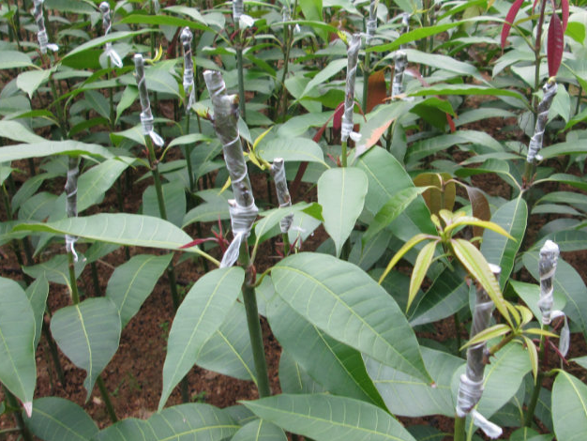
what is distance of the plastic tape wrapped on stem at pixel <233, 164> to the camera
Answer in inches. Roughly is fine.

19

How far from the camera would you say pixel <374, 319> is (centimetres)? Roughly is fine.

48

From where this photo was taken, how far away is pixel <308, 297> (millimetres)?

486

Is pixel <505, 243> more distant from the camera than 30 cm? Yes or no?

yes

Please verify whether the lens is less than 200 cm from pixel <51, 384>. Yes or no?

yes

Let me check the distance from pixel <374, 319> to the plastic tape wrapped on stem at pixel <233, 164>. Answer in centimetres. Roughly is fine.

13

